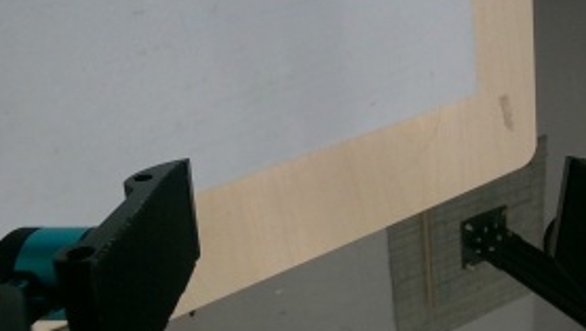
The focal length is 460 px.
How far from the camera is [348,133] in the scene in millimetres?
406

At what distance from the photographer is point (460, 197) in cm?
135.6

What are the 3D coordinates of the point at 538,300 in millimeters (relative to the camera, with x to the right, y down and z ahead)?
(914, 503, 1646)

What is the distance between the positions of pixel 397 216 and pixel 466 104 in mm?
137

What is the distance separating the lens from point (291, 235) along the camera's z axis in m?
0.44

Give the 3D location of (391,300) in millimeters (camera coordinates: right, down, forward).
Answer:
(301, 412, 1391)

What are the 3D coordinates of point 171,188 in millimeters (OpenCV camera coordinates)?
(-24, 5, 92)

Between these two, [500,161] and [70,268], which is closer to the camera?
[70,268]

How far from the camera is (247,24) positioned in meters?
0.35

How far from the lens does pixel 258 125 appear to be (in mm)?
376

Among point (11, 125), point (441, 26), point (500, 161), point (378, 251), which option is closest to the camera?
point (11, 125)

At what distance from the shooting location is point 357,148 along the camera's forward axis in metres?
0.43

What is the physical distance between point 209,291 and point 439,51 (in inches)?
12.05

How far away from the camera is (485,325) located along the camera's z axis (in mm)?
1585

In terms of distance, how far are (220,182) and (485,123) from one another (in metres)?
0.29

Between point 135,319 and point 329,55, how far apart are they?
0.33 metres

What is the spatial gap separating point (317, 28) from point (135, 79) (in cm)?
14.4

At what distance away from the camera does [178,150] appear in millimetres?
361

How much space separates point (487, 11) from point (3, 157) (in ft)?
1.41

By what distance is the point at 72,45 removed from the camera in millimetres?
317

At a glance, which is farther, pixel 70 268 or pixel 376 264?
pixel 376 264

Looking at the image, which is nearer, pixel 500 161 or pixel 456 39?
pixel 456 39

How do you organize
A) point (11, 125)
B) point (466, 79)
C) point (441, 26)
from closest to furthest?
point (11, 125)
point (441, 26)
point (466, 79)
